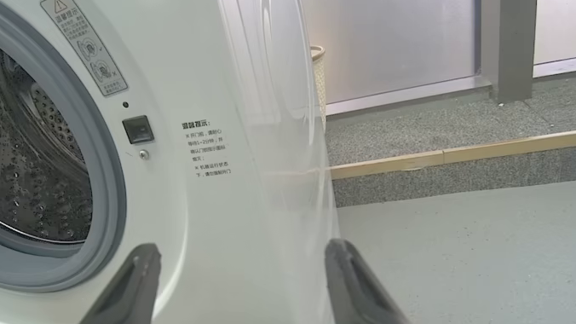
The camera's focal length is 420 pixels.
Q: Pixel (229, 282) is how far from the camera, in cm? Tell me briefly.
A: Relative to the camera, pixel (229, 282) sits at a depth of 37.8 centimetres.
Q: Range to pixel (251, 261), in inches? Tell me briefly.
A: Relative to the camera, pixel (251, 261) sits at a depth of 14.3 inches.
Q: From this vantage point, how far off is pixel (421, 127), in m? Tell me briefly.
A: Pixel (421, 127) sits 1.135 metres from the camera.
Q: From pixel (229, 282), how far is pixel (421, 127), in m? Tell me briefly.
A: The straight-line distance between pixel (229, 282) and pixel (421, 127) is 0.874 metres.
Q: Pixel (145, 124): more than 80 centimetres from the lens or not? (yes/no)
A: no
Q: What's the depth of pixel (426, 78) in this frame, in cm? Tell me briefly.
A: In this image, the depth of pixel (426, 78) is roughly 127.0 centimetres.
